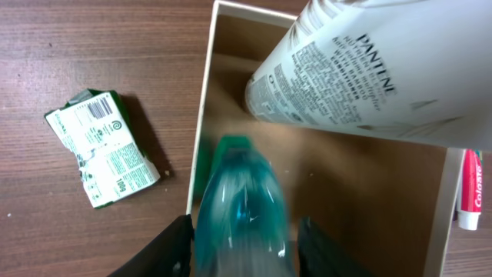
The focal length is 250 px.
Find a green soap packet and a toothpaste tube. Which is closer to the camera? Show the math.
Green soap packet: pixel (89, 123), depth ≈ 19.6 cm
Toothpaste tube: pixel (469, 206), depth ≈ 28.3 cm
Comparison: 19.6 < 28.3
Closer to the camera: green soap packet
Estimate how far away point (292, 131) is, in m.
0.256
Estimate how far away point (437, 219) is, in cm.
18.3
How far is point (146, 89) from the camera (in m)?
0.231
